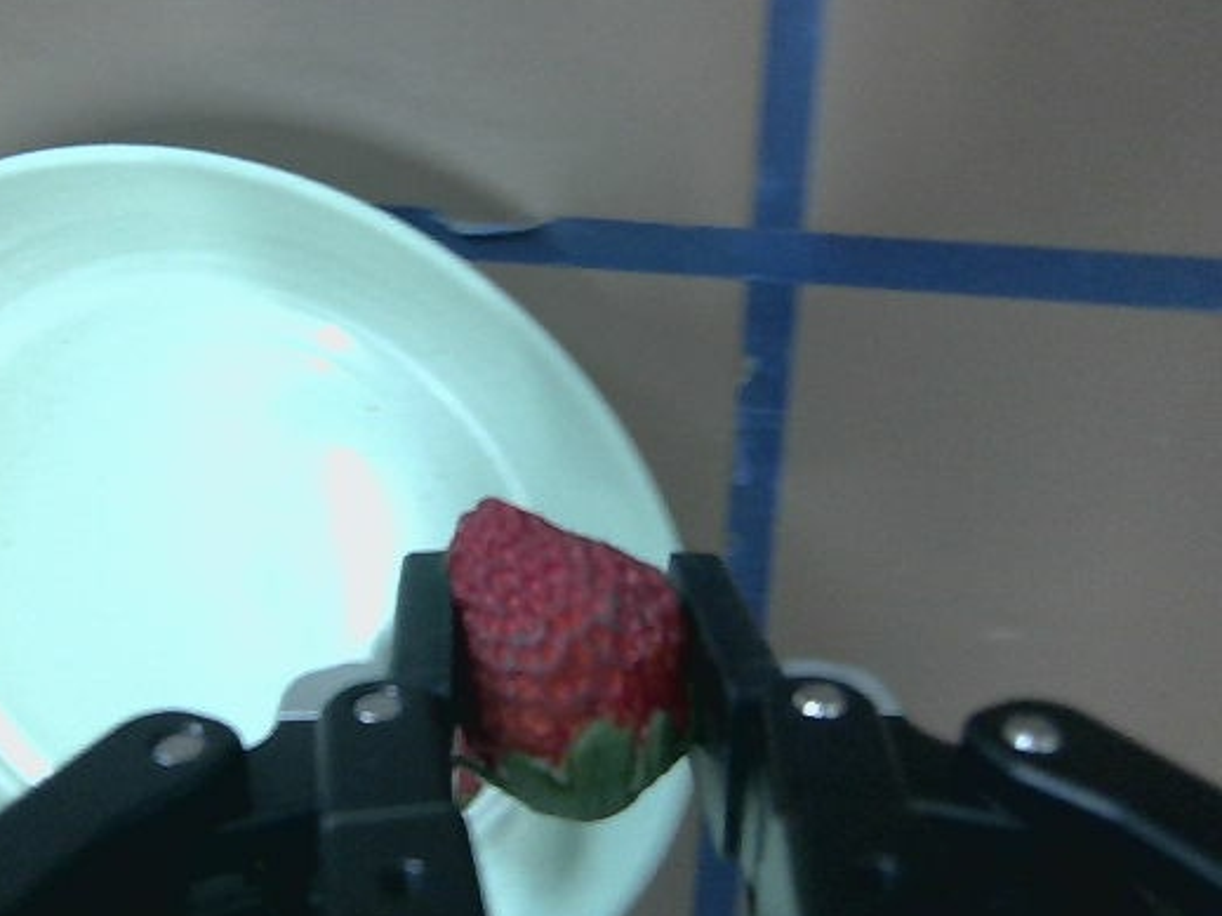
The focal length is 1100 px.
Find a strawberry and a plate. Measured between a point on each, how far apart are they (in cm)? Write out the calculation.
Strawberry: at (575, 632), depth ~ 13.4 cm
Plate: at (104, 434), depth ~ 22.8 cm
Difference across the image ~ 9.2 cm
Depth difference = 22.8 - 13.4 = 9.4 cm
Total distance = sqrt(difference across the image**2 + depth difference**2) = sqrt(9.2**2 + 9.4**2) = 13.2 cm
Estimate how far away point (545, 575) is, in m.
0.14
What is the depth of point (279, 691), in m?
0.24
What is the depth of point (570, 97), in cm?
19.8
